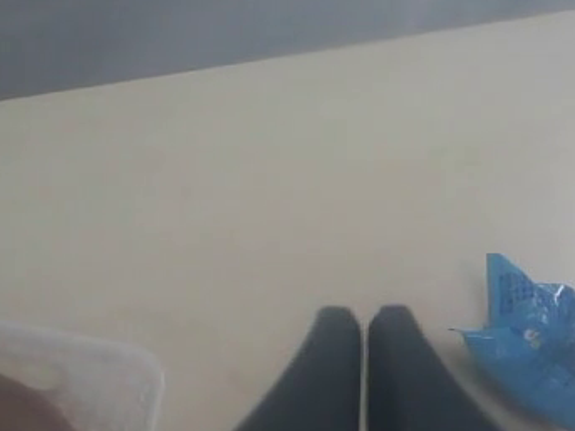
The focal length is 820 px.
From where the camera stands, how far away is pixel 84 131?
24.22 inches

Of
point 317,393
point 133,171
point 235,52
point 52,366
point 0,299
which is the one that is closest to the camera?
point 317,393

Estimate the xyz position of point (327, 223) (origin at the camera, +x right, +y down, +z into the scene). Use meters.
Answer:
(0.030, 0.006, 0.619)

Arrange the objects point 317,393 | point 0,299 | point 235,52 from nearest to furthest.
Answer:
point 317,393 < point 0,299 < point 235,52

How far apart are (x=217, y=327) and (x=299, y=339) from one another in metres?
0.054

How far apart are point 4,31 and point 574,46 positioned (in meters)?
0.620

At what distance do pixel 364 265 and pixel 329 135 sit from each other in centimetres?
13.8

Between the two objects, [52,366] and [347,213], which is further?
[347,213]

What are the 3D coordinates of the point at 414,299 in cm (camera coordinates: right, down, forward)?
(9.2, 6.1, 59.3)

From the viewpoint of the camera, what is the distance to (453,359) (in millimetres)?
565

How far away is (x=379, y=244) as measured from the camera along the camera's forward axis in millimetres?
620

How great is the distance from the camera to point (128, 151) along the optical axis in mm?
613

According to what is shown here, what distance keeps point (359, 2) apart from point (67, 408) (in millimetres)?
812

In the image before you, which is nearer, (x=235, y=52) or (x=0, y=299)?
(x=0, y=299)

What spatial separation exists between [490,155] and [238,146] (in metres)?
0.237

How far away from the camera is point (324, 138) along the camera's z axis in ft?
2.243

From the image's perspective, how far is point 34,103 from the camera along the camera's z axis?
24.43 inches

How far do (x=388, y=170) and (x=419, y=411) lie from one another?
0.600 metres

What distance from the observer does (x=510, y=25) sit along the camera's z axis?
35.77 inches

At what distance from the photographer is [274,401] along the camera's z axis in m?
0.089

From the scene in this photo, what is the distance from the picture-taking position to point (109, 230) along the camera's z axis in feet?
1.842

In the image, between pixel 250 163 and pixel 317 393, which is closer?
pixel 317 393

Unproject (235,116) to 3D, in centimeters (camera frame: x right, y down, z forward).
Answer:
(-4.2, -8.0, 67.3)
